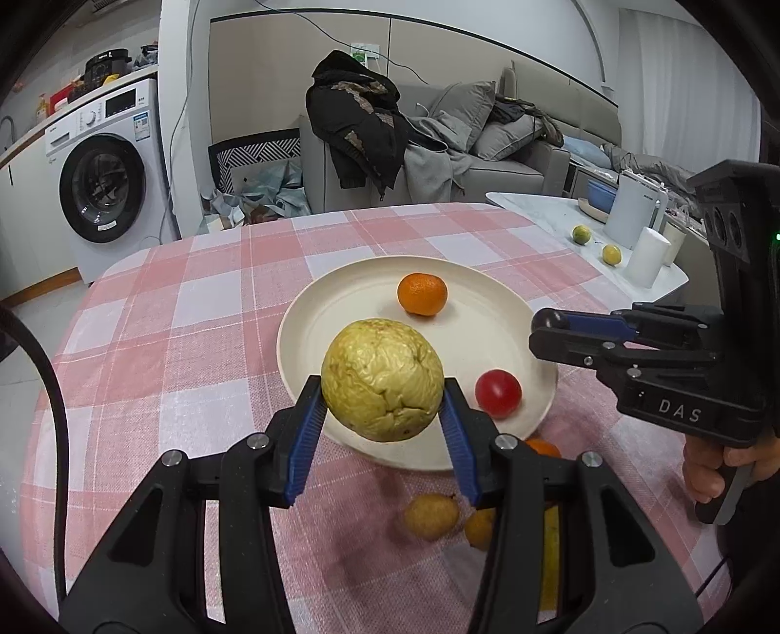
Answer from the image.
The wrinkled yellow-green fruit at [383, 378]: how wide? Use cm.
4.2

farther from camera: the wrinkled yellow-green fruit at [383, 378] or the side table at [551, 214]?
side table

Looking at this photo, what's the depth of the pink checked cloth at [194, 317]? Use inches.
9.2

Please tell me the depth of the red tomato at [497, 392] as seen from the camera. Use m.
0.162

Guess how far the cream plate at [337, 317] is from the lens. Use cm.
23.5

